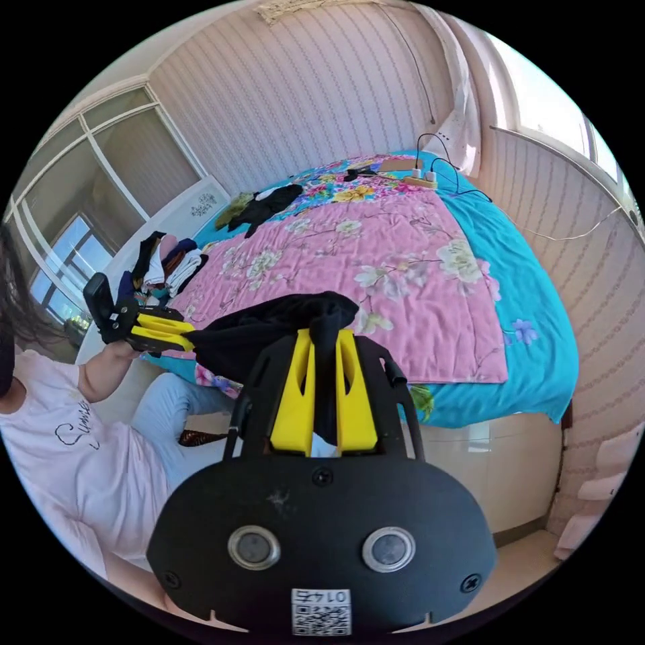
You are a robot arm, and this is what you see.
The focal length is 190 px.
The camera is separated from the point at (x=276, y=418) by 6.7 centimetres.
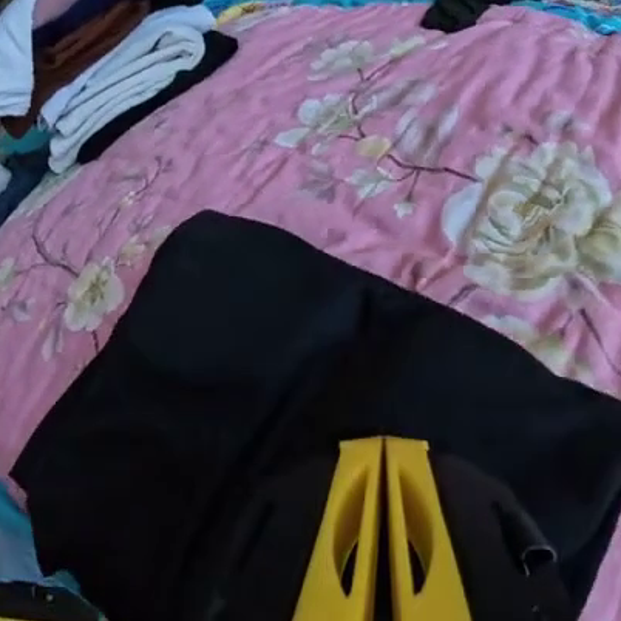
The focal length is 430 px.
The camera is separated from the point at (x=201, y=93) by 62.3 centimetres.
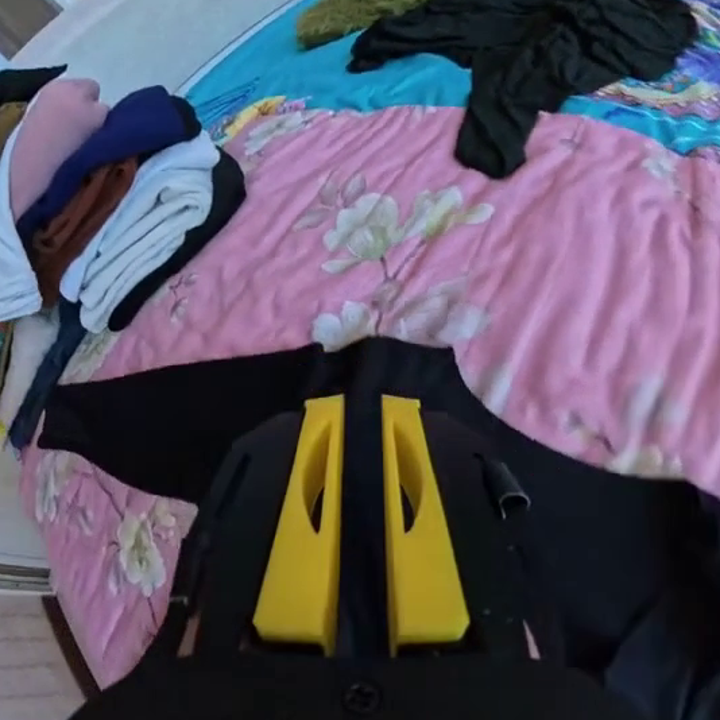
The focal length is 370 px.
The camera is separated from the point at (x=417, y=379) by 28.7 centimetres.
